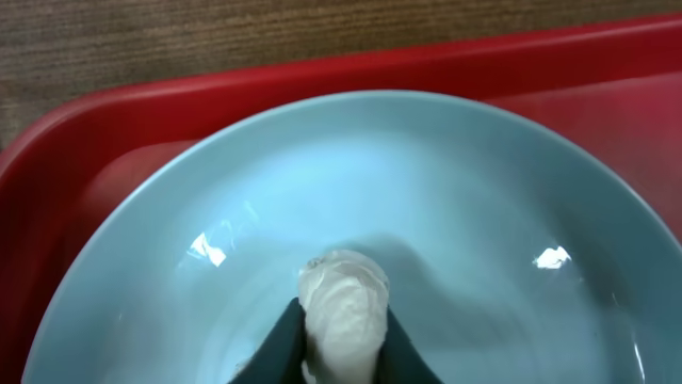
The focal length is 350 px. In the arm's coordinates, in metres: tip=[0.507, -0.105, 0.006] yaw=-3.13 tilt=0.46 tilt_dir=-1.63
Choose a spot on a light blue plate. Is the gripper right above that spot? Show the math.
Light blue plate: at (448, 182)
Going straight down, the gripper lands at: (338, 315)
Gap right in the image ~ 0.032 m
Gap up in the image ~ 0.038 m
Image right, in the arm's axes = (cos(yaw), sin(yaw)) = (cos(-3.13), sin(-3.13)) = (-1.000, -0.012)
Image up, in the arm's axes = (-sin(yaw), cos(yaw)) = (0.012, -1.000)
Move = gap right * image right + gap up * image up = 0.032 * (-1.000, -0.012) + 0.038 * (0.012, -1.000) = (-0.032, -0.038) m
Target = tip + move = (0.507, -0.105) + (-0.032, -0.038) = (0.475, -0.143) m
Length of the move = sqrt((-0.032)**2 + (-0.038)**2) = 0.050 m
Lined up (within 0.02 m)? 0.050 >= 0.02, so no
